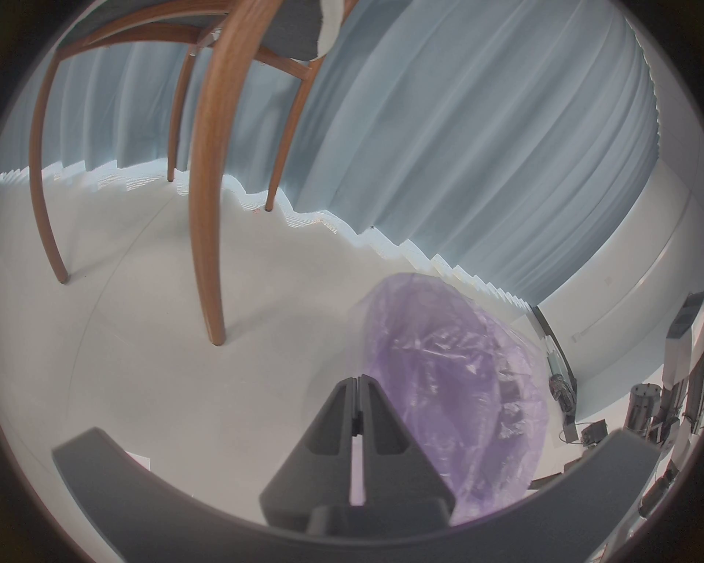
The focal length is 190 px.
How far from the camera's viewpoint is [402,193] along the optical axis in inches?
24.63

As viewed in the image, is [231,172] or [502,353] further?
[231,172]

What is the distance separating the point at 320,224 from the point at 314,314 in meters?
0.355

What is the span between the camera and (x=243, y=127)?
0.386 metres

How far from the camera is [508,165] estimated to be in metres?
0.496

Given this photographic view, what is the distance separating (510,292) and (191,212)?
6.213ft

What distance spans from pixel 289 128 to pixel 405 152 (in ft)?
1.005

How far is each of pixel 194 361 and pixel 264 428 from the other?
0.479 feet

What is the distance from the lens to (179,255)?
309 mm

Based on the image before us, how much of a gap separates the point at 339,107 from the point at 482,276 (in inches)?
46.71

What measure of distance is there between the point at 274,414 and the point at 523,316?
6.654 ft

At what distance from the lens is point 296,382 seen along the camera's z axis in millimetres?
290

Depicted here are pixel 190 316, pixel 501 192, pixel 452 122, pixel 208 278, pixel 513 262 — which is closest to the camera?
pixel 208 278

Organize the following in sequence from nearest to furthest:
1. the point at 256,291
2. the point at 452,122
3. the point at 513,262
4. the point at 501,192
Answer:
the point at 256,291 < the point at 452,122 < the point at 501,192 < the point at 513,262

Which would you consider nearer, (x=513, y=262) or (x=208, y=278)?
(x=208, y=278)

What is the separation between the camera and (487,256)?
93.0 cm

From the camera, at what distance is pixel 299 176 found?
0.504m

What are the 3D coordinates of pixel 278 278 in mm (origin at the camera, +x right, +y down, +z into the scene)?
(-164, -9, 409)

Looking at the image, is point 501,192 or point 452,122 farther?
point 501,192

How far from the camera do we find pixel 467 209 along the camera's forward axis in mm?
644

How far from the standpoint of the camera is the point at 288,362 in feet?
1.002

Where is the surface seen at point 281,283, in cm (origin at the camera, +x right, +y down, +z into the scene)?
(-15.6, 0.4, 40.3)

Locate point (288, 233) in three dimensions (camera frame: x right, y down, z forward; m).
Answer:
(-0.183, -0.138, 0.520)
